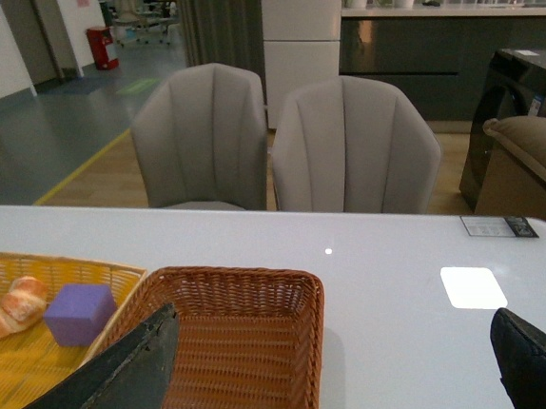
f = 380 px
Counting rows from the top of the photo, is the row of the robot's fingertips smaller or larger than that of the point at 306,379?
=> smaller
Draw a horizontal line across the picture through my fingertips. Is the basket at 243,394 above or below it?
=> below
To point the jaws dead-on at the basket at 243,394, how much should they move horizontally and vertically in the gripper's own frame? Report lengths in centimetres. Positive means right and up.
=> [-8.0, -31.6]
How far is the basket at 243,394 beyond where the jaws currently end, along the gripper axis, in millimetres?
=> 213
